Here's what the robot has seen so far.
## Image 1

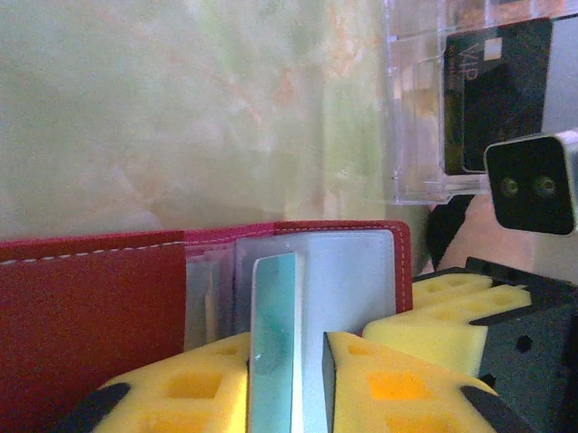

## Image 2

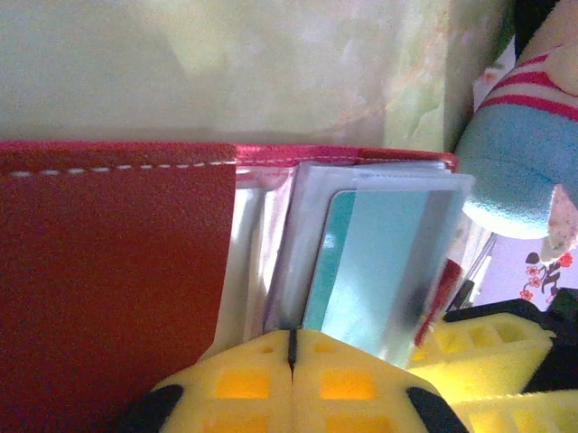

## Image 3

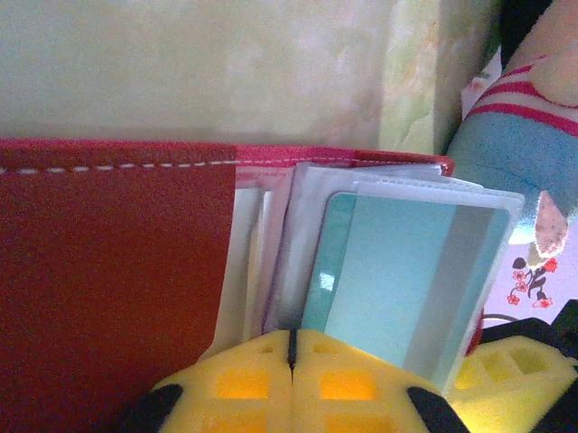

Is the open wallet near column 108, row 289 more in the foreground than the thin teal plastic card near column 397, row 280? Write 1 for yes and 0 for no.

1

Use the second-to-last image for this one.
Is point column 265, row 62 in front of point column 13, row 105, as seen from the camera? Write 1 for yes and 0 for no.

0

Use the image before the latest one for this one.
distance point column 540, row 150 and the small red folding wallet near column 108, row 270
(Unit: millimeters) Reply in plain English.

Around 163 mm, point to point.

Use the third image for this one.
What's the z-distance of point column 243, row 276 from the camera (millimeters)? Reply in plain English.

Looks like 76 mm.

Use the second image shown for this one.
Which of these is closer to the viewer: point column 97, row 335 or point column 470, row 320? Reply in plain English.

Point column 97, row 335, by the look of it.

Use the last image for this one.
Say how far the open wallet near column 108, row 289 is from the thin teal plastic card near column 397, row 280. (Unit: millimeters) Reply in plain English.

Looks like 71 mm.

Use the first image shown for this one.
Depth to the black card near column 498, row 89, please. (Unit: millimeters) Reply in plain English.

Around 211 mm.

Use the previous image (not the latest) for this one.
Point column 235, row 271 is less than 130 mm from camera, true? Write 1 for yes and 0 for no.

1

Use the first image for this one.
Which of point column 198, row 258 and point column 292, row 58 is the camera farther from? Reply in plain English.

My answer is point column 292, row 58.

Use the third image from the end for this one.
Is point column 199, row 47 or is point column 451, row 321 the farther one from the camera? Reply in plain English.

Point column 451, row 321 is deeper.

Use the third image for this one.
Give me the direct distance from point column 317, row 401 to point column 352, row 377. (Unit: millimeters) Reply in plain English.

About 14 mm.

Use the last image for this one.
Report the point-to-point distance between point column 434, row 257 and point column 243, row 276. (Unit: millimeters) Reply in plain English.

53 mm

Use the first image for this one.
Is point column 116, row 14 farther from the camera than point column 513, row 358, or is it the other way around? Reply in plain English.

Point column 513, row 358 is more distant.

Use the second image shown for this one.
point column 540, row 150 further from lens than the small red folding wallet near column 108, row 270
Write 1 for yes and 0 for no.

1

